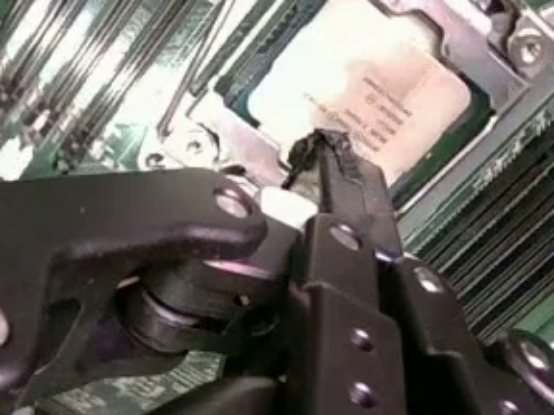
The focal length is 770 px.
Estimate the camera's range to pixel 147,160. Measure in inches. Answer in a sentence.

The distance from the camera to pixel 147,160 is 8in.

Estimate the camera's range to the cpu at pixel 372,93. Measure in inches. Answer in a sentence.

The distance from the camera to the cpu at pixel 372,93 is 7in.

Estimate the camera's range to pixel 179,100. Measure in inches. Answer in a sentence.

The distance from the camera to pixel 179,100 is 8in.

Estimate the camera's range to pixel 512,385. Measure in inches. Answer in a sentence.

The distance from the camera to pixel 512,385 is 4in.

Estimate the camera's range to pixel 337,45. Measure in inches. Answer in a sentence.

The distance from the camera to pixel 337,45 is 7in.

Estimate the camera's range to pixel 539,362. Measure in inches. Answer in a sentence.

The distance from the camera to pixel 539,362 is 5in.

